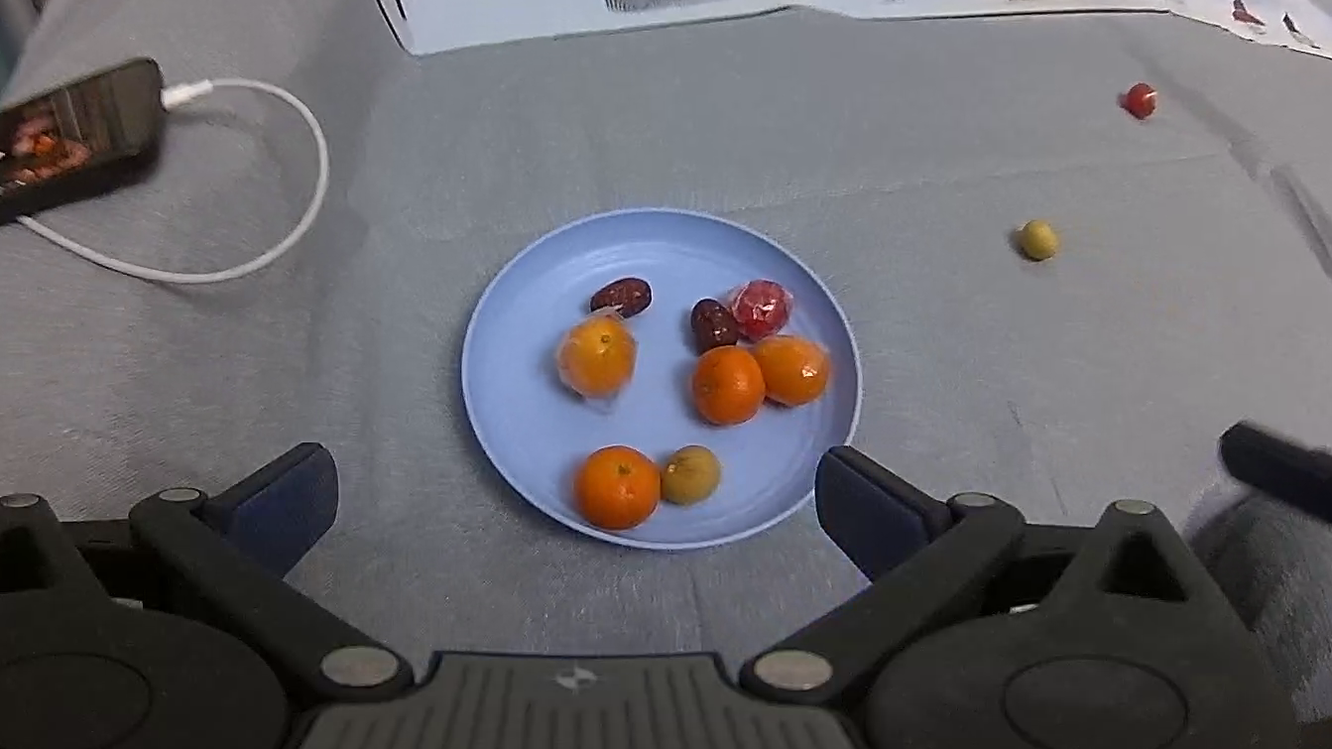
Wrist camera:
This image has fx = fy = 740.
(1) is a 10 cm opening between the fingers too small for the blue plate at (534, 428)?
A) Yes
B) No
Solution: A)
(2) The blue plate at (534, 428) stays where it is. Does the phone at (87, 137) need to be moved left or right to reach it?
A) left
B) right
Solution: B)
